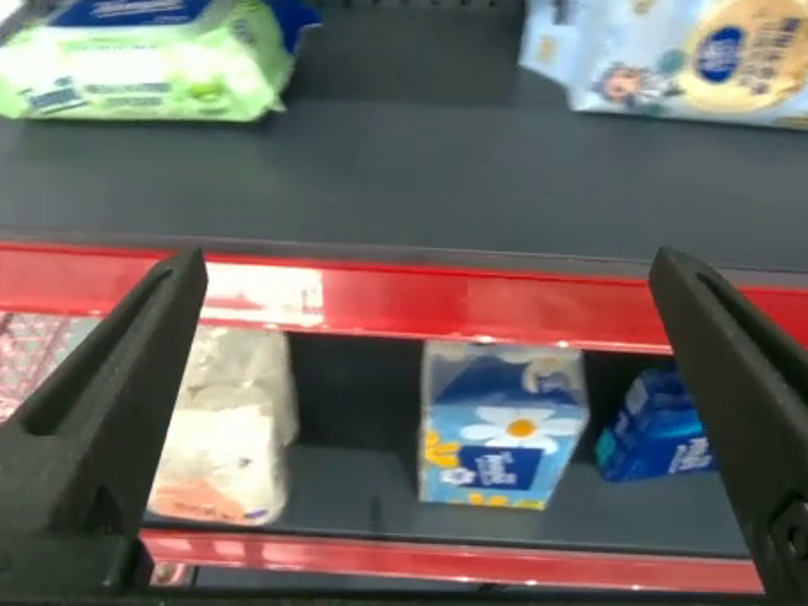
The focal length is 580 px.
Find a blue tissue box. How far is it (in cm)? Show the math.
Position in the image: (502, 392)
Edges: (424, 421), (582, 431)
Size in pixels = sqrt((582 - 424)^2 + (431 - 421)^2) = 158 px
Real size: about 13.6 cm
Distance from the camera = focal length * real size / size in pixels = 580 * 13.6 / 158 = 49.9 cm
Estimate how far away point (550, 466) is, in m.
0.555
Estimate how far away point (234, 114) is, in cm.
35.6
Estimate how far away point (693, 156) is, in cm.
35.6
